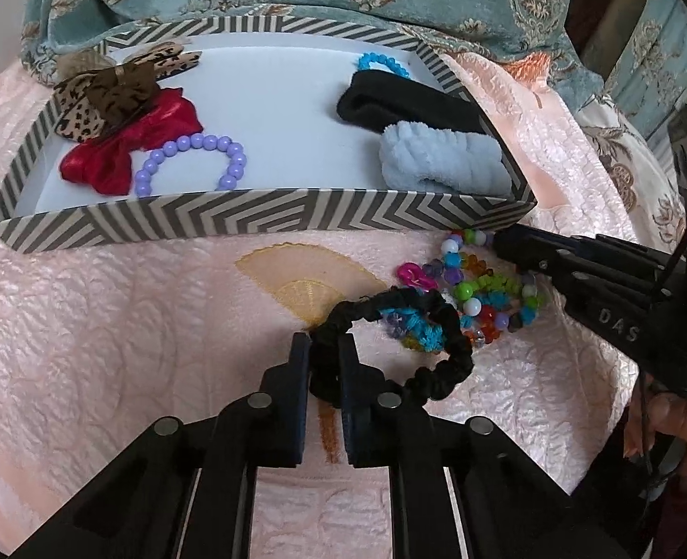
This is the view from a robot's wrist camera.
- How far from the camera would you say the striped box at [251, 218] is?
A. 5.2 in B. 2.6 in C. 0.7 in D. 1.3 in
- A
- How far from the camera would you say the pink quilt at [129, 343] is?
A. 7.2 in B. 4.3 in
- B
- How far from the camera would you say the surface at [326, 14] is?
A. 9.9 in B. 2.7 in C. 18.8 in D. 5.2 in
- A
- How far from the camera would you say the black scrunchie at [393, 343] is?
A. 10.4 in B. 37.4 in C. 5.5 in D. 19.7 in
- C
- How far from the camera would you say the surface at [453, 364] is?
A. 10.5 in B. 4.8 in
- B
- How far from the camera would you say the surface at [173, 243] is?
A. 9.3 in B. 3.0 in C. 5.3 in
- C
